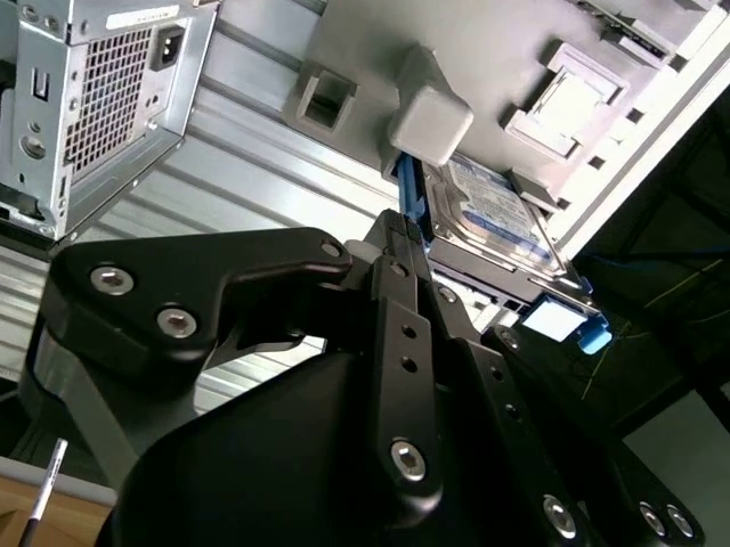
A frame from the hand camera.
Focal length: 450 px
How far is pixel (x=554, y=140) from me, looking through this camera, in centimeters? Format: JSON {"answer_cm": 32.3}
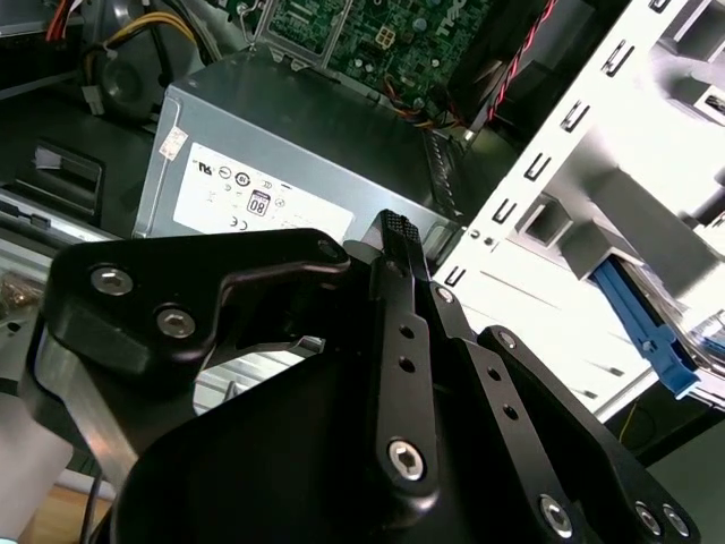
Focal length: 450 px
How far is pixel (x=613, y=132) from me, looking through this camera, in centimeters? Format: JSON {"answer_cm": 33.1}
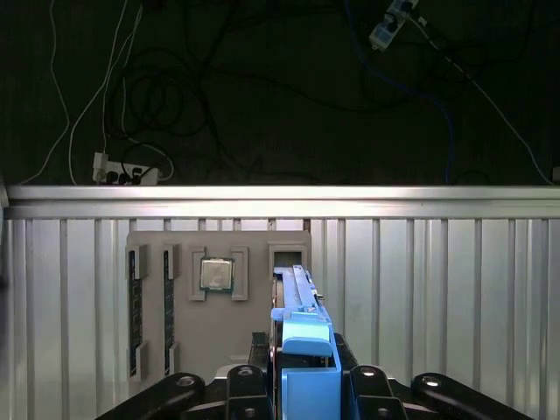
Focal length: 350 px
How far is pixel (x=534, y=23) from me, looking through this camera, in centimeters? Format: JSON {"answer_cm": 124.0}
